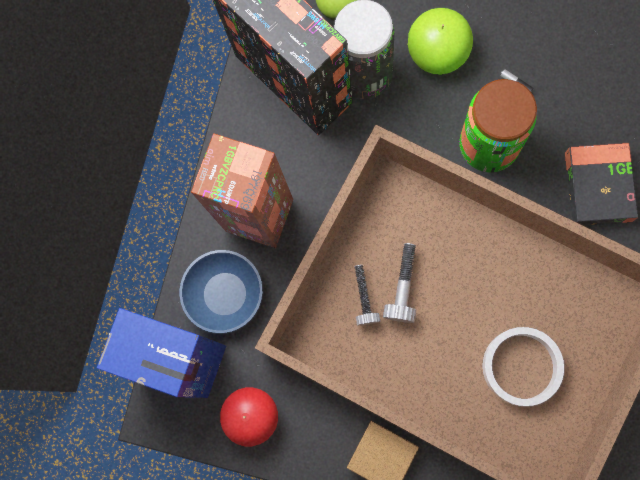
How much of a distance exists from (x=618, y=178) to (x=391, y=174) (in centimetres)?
27.6

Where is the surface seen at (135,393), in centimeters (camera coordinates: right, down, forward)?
(-22.7, 18.9, 105.8)

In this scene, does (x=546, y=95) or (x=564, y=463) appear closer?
(x=564, y=463)

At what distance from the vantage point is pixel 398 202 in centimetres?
107.8

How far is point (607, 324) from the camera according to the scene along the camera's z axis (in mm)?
1034

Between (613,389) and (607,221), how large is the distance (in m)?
0.20

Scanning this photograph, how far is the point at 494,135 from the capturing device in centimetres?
94.9

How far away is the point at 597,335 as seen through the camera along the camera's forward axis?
1.03 metres

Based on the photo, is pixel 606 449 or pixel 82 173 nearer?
pixel 606 449

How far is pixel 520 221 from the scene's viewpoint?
1054 mm

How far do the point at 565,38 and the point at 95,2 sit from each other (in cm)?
76.8

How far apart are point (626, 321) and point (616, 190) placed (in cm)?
15.8

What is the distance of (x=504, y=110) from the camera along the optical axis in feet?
3.13

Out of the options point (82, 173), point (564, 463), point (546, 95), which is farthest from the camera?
point (82, 173)

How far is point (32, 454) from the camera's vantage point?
5.743 ft

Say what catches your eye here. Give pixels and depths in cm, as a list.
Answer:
- box [292,55]: 91.6 cm

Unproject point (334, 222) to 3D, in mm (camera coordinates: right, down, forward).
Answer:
(17, -21, 1011)

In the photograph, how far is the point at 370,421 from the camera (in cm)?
103.3
